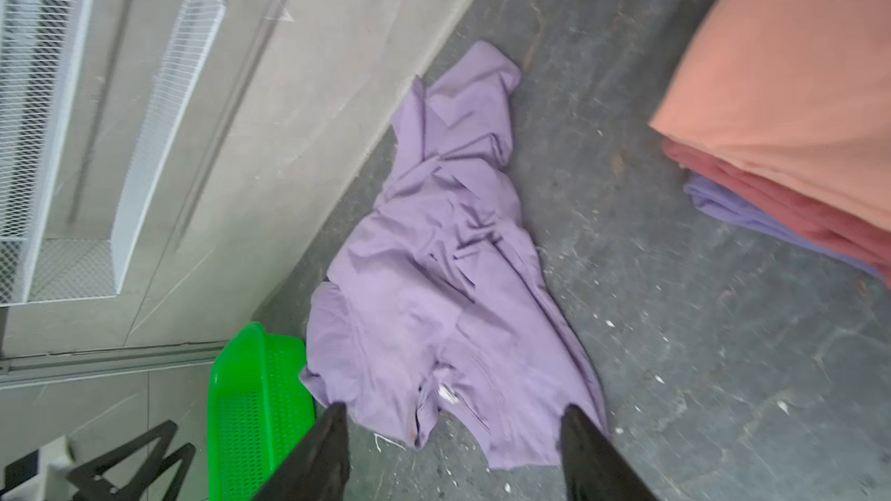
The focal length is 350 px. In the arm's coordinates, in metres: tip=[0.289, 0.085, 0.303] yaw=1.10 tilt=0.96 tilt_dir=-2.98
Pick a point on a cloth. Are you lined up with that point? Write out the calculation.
Cloth: at (439, 329)
Where the gripper would land if lowered straight down: (664, 345)
Offset right in the picture ≈ -0.264 m
Offset up in the picture ≈ 0.008 m
Picture right, in the arm's axes = (cos(yaw), sin(yaw)) = (cos(1.10), sin(1.10)) = (0.454, 0.891)
Picture up, in the arm's axes = (-sin(yaw), cos(yaw)) = (-0.891, 0.454)
Move = offset right × picture right + offset up × picture up = -0.264 × (0.454, 0.891) + 0.008 × (-0.891, 0.454) = (-0.127, -0.232) m
Target = tip + move = (0.289, 0.085) + (-0.127, -0.232) = (0.162, -0.147) m
Distance to move = √((-0.127)² + (-0.232)²) = 0.264 m
Lined up (within 0.02 m)? 0.264 ≥ 0.02, so no
